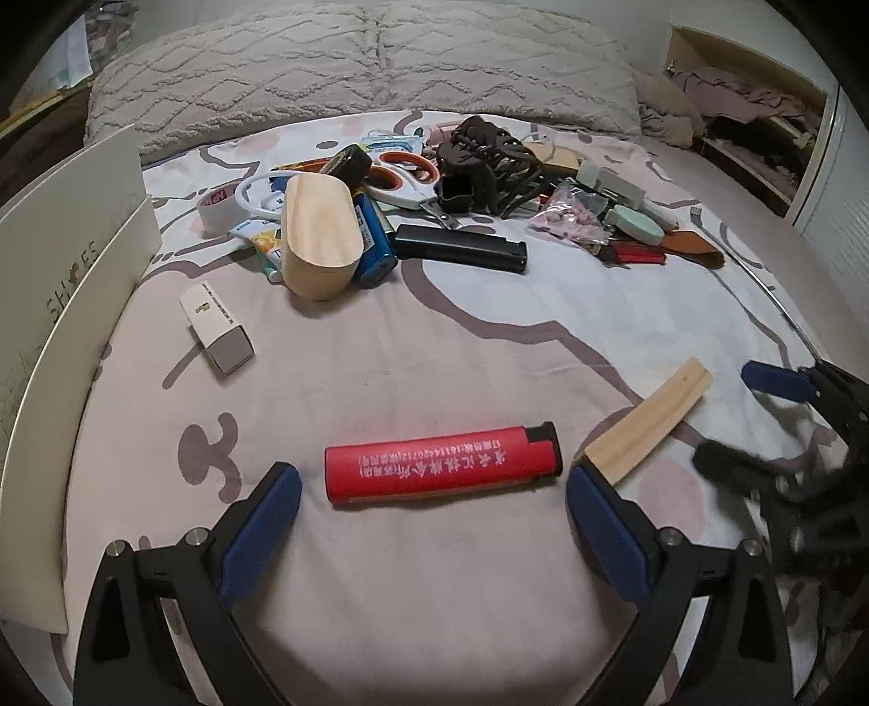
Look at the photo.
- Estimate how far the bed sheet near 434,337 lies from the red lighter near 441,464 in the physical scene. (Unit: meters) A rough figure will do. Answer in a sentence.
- As the crow flies, the red lighter near 441,464 to the bed sheet near 434,337 is 0.06 m.
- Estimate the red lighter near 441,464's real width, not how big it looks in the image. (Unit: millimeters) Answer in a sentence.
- The estimated width of the red lighter near 441,464 is 19 mm.
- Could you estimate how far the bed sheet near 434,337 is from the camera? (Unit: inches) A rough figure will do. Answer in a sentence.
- Looking through the camera, the bed sheet near 434,337 is about 6 in away.
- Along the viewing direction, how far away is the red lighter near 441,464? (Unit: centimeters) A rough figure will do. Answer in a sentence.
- Along the camera's viewing axis, the red lighter near 441,464 is 10 cm out.
